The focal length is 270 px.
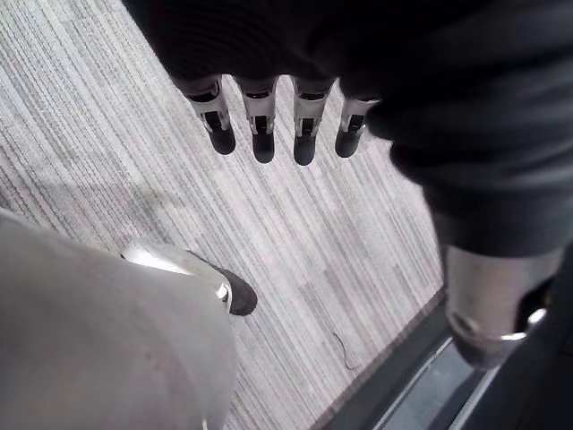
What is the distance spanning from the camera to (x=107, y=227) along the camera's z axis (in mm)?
446

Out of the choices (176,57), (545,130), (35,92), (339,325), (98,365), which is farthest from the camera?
(339,325)

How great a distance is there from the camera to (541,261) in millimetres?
64

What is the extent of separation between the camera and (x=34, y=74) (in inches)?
16.58

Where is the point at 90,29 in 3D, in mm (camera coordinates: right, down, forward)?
(-346, -328, 458)

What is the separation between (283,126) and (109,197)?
357mm

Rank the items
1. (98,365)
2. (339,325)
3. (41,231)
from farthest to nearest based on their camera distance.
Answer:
(339,325)
(41,231)
(98,365)

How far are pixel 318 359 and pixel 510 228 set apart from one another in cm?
59.0

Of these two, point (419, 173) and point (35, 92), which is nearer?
point (419, 173)

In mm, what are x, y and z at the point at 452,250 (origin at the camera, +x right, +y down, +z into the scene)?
(43, 7, 74)

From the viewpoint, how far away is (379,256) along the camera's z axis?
0.670 m

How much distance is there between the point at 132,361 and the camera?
0.375ft

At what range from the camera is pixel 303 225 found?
592 millimetres

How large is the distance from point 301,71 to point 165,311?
0.471 feet

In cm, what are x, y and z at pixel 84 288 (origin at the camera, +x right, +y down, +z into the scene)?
(-8.9, 2.8, 11.6)

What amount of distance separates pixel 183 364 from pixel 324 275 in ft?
1.557

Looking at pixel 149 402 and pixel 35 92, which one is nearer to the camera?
pixel 149 402

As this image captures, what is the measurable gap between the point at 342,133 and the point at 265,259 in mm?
423

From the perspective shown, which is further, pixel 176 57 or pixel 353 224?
pixel 353 224

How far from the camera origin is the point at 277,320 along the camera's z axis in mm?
549

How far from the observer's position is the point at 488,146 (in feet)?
0.175

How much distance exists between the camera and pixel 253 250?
0.542 m

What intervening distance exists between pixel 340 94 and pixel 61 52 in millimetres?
542
